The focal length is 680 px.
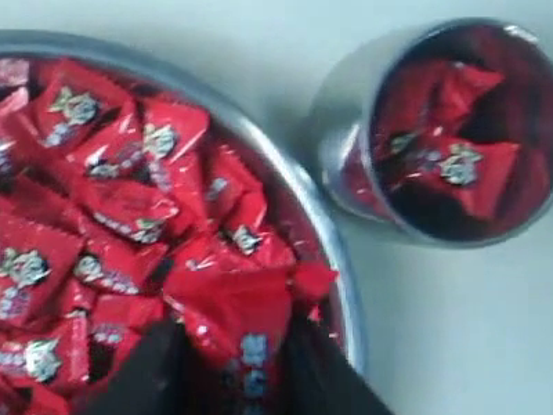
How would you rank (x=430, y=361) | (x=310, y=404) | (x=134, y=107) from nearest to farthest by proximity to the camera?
(x=310, y=404) < (x=134, y=107) < (x=430, y=361)

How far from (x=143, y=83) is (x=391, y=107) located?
3.23 inches

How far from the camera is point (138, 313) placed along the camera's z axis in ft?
0.810

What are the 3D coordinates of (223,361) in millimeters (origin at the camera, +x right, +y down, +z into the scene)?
(-8, 22, 99)

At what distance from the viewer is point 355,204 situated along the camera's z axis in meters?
0.220

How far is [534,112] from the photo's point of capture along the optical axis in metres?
0.223

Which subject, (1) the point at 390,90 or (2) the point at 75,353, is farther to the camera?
(2) the point at 75,353

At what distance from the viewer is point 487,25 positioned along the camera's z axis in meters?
0.202

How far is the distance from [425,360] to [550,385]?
0.189 feet

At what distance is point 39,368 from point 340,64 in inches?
6.25

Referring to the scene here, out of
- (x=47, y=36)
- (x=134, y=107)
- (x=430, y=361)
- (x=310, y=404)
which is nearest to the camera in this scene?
(x=310, y=404)

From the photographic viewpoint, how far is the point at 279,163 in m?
0.232

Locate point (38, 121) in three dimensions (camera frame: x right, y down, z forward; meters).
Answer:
(-0.082, -0.030, 0.231)

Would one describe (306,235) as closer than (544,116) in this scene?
No

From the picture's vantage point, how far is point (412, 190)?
0.766 ft

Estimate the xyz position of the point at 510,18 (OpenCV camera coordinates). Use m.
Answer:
(0.095, -0.077, 0.284)

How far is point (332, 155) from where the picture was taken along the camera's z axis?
22.5 cm

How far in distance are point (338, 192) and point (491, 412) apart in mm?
134

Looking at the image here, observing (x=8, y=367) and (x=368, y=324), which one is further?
(x=368, y=324)

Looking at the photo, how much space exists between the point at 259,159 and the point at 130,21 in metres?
0.076

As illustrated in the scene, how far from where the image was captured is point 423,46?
208 mm

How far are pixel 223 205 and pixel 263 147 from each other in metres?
0.031

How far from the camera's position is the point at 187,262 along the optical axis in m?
0.251
